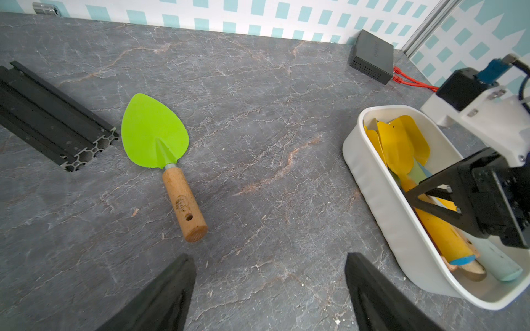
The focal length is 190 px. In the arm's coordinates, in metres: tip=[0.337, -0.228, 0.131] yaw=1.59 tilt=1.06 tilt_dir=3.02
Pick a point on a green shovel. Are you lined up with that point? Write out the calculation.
Green shovel: at (156, 137)
Where the gripper would land if lowered straight down: (239, 276)
Gap right in the picture: about -0.120 m
Gap up in the picture: about 0.145 m
Picture right, in the arm's axes = (cos(yaw), sin(yaw)) = (cos(1.59), sin(1.59)) = (-0.019, 1.000)
Picture up, in the arm's axes = (-sin(yaw), cos(yaw)) = (-1.000, -0.019)
Move = gap right * picture right + gap up * picture up = -0.120 * (-0.019, 1.000) + 0.145 * (-1.000, -0.019) = (-0.143, -0.123) m
Goal = tip + move = (0.337, -0.228) + (-0.143, -0.123) = (0.194, -0.351) m
Length of the move = sqrt((-0.143)^2 + (-0.123)^2) = 0.189 m
Lined up (within 0.02 m)? 0.189 >= 0.02, so no
